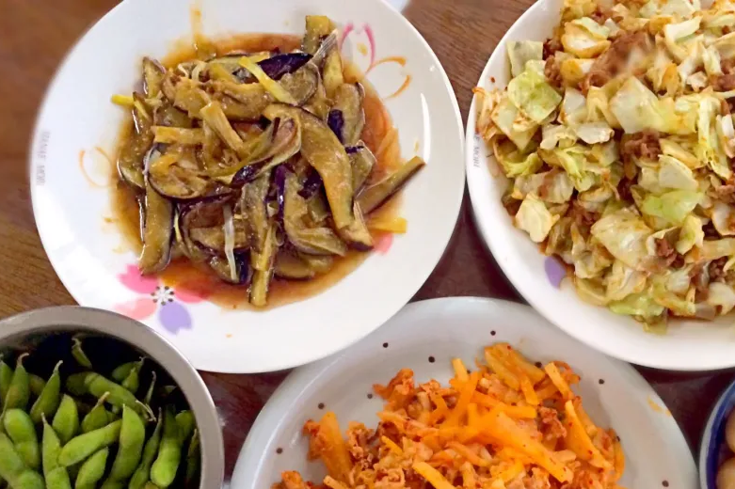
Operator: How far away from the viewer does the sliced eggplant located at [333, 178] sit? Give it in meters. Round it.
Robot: Depth: 0.50 m.
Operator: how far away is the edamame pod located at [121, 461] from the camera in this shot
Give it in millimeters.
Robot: I'd say 443 mm.
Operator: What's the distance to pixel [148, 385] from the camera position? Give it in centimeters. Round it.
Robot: Looks like 46 cm.
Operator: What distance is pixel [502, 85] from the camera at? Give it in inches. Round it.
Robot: 20 in, roughly.
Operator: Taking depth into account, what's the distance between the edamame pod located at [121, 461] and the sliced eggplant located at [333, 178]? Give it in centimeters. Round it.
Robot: Close to 18 cm.
